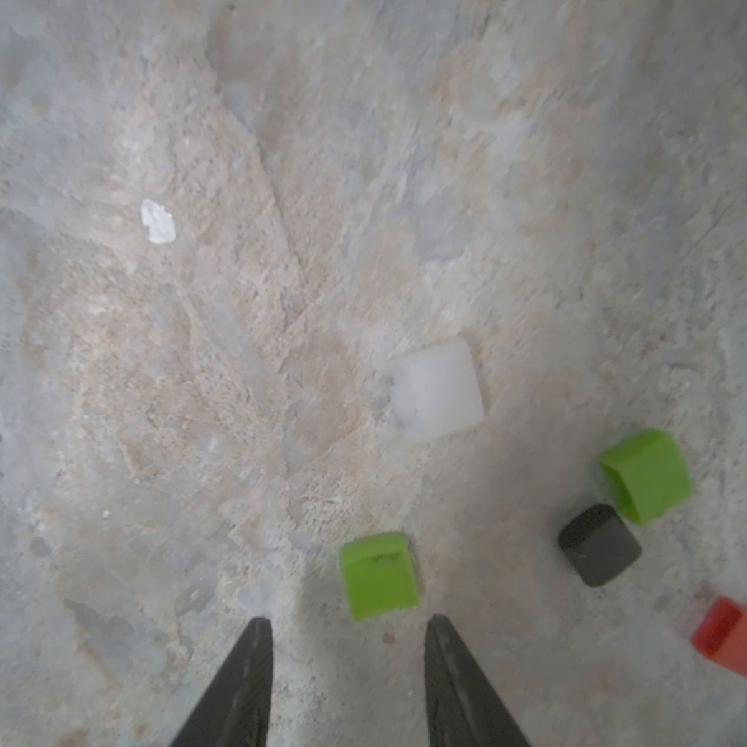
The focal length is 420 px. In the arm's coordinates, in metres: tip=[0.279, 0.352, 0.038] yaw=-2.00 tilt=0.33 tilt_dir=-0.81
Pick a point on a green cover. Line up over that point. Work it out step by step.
Green cover: pixel (376, 576)
Where the gripper would land: (342, 596)
Error right in the image ≈ 0.009 m
Error up in the image ≈ 0.005 m
Image right, in the arm's axes = (cos(yaw), sin(yaw)) = (cos(-2.00), sin(-2.00)) = (-0.416, -0.909)
Image up, in the arm's axes = (-sin(yaw), cos(yaw)) = (0.909, -0.416)
Move = error right × image right + error up × image up = 0.009 × (-0.416, -0.909) + 0.005 × (0.909, -0.416) = (0.001, -0.010) m
Target = tip + move = (0.279, 0.352) + (0.001, -0.010) = (0.280, 0.342) m
Distance to move = √(0.001² + (-0.010)²) = 0.010 m
Lined up before moving (within 0.02 m)? 0.010 < 0.02, so yes
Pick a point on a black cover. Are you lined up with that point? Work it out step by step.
Black cover: pixel (600, 545)
Where the gripper would land: (342, 596)
Error right in the image ≈ 0.069 m
Error up in the image ≈ 0.011 m
Image right, in the arm's axes = (cos(yaw), sin(yaw)) = (cos(-2.00), sin(-2.00)) = (-0.416, -0.909)
Image up, in the arm's axes = (-sin(yaw), cos(yaw)) = (0.909, -0.416)
Move = error right × image right + error up × image up = 0.069 × (-0.416, -0.909) + 0.011 × (0.909, -0.416) = (-0.019, -0.067) m
Target = tip + move = (0.279, 0.352) + (-0.019, -0.067) = (0.260, 0.285) m
Distance to move = √((-0.019)² + (-0.067)²) = 0.070 m
Lined up (within 0.02 m)? 0.070 ≥ 0.02, so no
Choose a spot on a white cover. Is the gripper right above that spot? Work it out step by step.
White cover: pixel (439, 392)
Where the gripper would land: (342, 596)
Error right in the image ≈ 0.024 m
Error up in the image ≈ 0.049 m
Image right, in the arm's axes = (cos(yaw), sin(yaw)) = (cos(-2.00), sin(-2.00)) = (-0.416, -0.909)
Image up, in the arm's axes = (-sin(yaw), cos(yaw)) = (0.909, -0.416)
Move = error right × image right + error up × image up = 0.024 × (-0.416, -0.909) + 0.049 × (0.909, -0.416) = (0.035, -0.042) m
Target = tip + move = (0.279, 0.352) + (0.035, -0.042) = (0.314, 0.310) m
Distance to move = √(0.035² + (-0.042)²) = 0.055 m
Lined up (within 0.02 m)? 0.055 ≥ 0.02, so no
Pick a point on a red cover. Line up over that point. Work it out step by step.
Red cover: pixel (737, 636)
Where the gripper would land: (342, 596)
Error right in the image ≈ 0.114 m
Error up in the image ≈ -0.017 m
Image right, in the arm's axes = (cos(yaw), sin(yaw)) = (cos(-2.00), sin(-2.00)) = (-0.416, -0.909)
Image up, in the arm's axes = (-sin(yaw), cos(yaw)) = (0.909, -0.416)
Move = error right × image right + error up × image up = 0.114 × (-0.416, -0.909) + (-0.017) × (0.909, -0.416) = (-0.063, -0.097) m
Target = tip + move = (0.279, 0.352) + (-0.063, -0.097) = (0.216, 0.255) m
Distance to move = √((-0.063)² + (-0.097)²) = 0.116 m
Lined up before moving (within 0.02 m)? 0.116 ≥ 0.02, so no
